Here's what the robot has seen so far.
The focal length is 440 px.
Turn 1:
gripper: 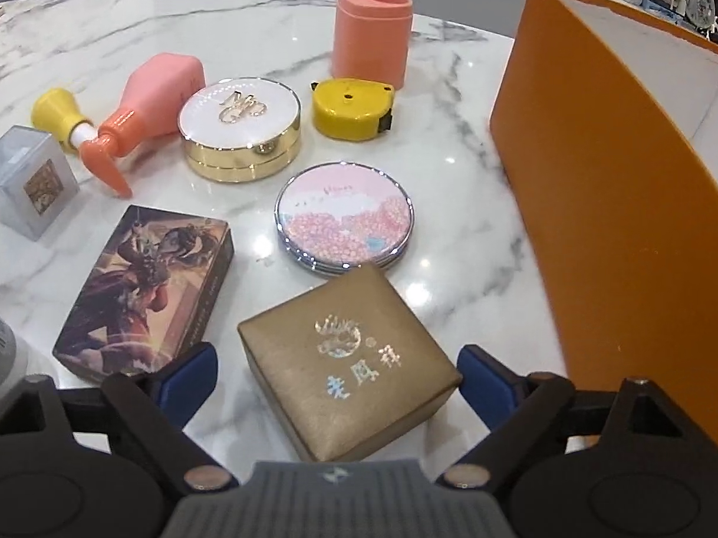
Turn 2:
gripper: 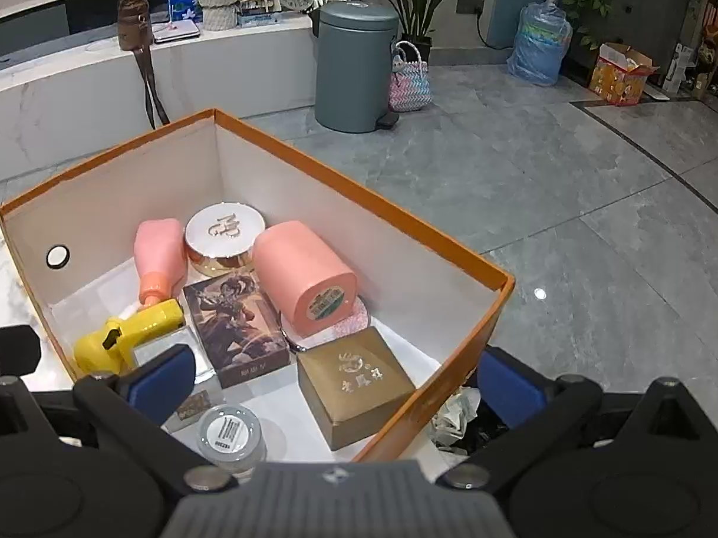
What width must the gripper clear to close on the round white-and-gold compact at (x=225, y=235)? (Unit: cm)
7 centimeters
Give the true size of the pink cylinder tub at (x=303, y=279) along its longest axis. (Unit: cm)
9 centimeters
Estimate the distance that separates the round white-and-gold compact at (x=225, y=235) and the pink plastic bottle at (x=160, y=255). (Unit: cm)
6 centimeters
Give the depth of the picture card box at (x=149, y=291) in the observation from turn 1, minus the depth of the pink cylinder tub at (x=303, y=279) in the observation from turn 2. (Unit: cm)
-11 centimeters
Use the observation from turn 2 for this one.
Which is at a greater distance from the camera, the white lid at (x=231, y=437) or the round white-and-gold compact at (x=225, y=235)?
the round white-and-gold compact
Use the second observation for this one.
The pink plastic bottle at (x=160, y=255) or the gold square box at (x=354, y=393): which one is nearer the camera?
the gold square box
